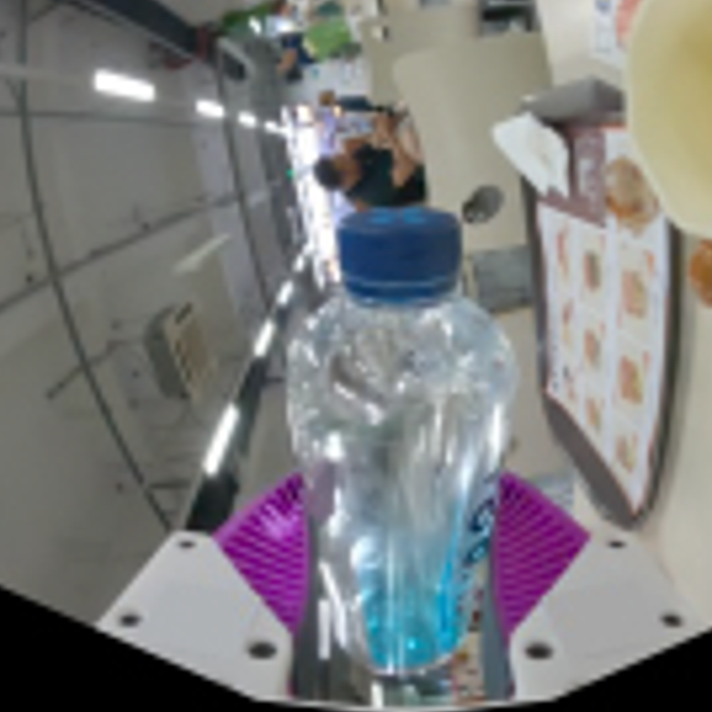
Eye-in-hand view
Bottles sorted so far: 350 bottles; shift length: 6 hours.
Question: Could you tell me how far apart the point at (284, 231) and the point seen at (23, 236) really are in m? Number only.
Answer: 5.45

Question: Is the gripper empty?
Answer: No, it isn't.

Question: The point seen at (23, 236) or the point at (284, 231): which one is nearer the camera?
Answer: point seen at (23, 236)

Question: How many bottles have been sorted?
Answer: 350 bottles

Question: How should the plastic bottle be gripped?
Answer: Hold it gently but firmly around the body, so the thin plastic isn't crushed.

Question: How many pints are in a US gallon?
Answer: There are 8 US pints in a US gallon.

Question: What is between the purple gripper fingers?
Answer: A clear plastic bottle is between the purple fingers.

